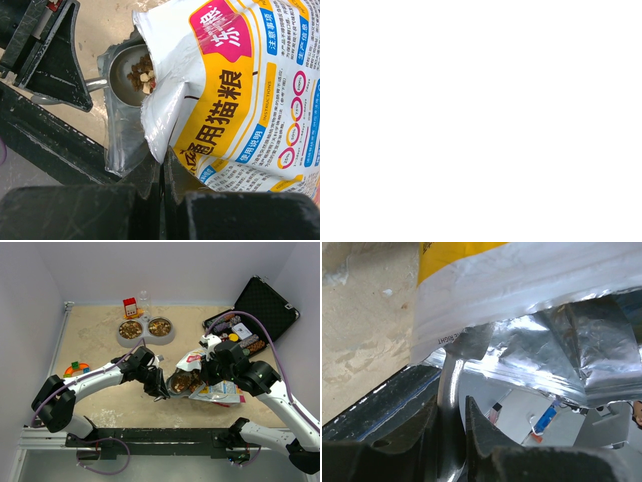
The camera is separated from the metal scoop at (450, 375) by 111 mm.
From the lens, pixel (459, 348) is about 93 mm away.
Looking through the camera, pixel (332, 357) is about 181 mm away.
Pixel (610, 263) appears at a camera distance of 67 mm.
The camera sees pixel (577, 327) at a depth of 145 mm.
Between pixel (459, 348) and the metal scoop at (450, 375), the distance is 24 mm.
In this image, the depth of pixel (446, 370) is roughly 109 mm.
